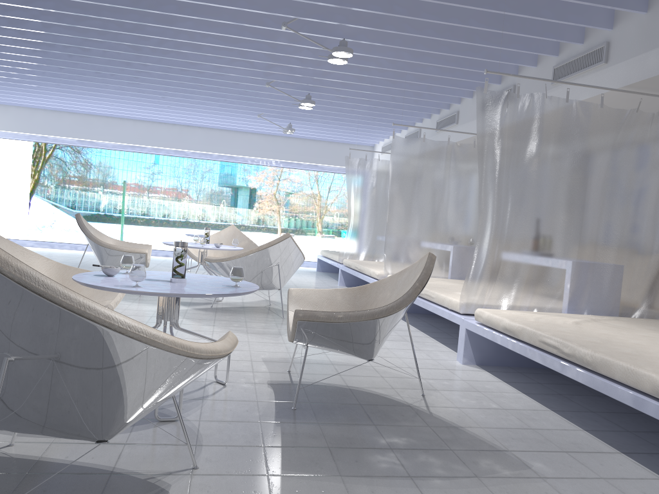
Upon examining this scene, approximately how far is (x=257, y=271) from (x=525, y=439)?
305 centimetres

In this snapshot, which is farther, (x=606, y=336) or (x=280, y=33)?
(x=280, y=33)

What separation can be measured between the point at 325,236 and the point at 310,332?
33.7 feet

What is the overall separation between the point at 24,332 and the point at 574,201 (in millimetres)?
3595

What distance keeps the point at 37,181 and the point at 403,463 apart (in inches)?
460

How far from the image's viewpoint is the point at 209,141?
415 inches

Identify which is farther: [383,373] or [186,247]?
[383,373]

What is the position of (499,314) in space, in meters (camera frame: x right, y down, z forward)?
(1.03, 0.41, 3.48)

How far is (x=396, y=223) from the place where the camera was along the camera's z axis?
239 inches

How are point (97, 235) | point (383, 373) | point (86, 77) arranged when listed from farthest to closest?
point (86, 77) > point (97, 235) > point (383, 373)

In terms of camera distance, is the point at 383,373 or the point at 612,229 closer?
the point at 383,373

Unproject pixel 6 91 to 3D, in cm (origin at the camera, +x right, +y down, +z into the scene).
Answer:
(-505, -243, 893)

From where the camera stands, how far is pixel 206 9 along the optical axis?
15.3 ft

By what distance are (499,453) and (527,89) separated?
3.99m

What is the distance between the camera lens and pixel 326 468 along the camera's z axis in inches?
79.0

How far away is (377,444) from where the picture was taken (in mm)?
2276

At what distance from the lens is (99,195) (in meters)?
11.9

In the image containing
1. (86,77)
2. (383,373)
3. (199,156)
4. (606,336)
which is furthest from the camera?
(199,156)

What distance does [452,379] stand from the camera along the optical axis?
3.41m

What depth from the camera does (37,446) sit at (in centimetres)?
199

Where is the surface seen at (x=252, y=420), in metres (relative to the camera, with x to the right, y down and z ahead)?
(-0.33, 0.74, 2.42)

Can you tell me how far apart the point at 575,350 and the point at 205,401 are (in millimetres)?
1717

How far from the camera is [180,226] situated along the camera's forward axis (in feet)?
40.2
